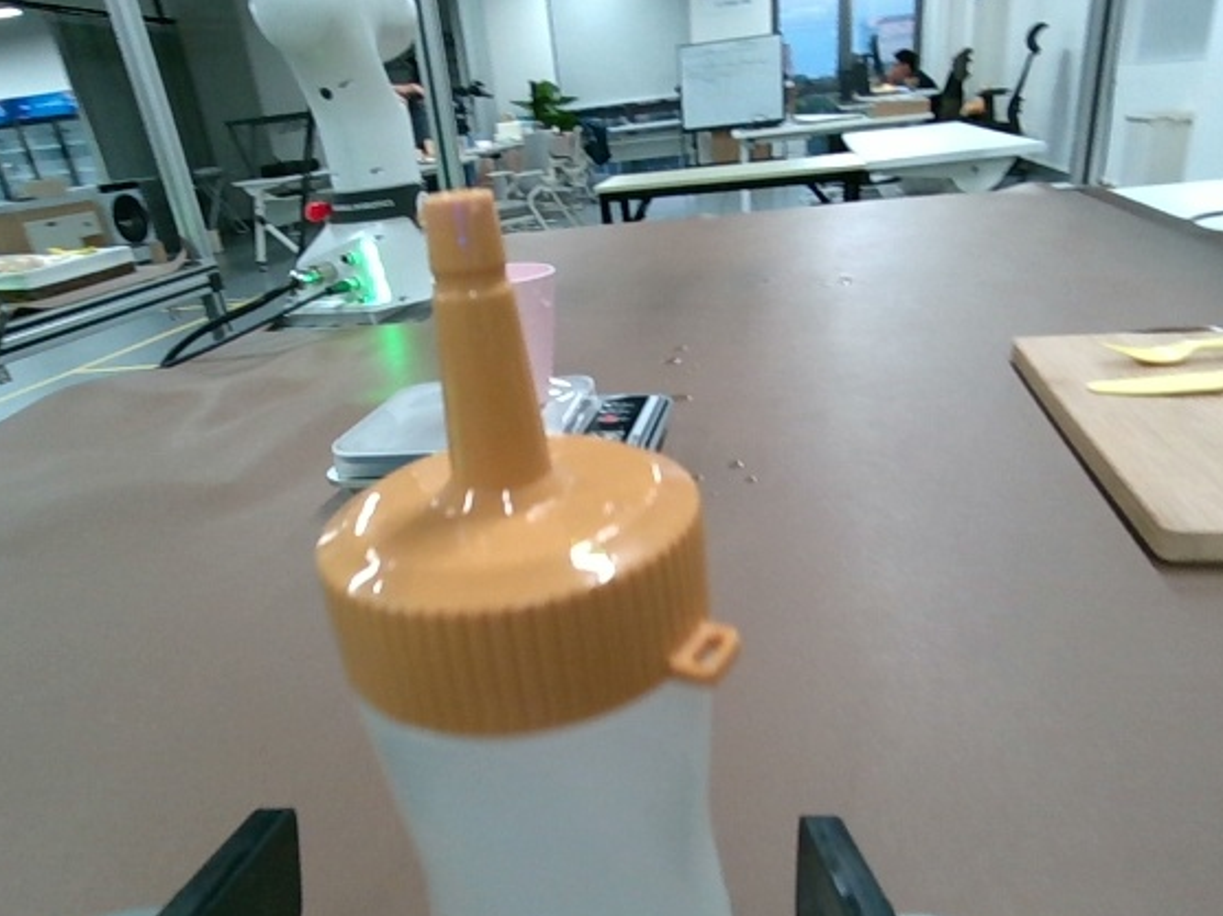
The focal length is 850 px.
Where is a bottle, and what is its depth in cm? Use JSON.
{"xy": [541, 739], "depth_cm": 9.5}
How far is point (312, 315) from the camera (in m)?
1.072
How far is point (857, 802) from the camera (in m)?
0.273
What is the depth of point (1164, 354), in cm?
57.2
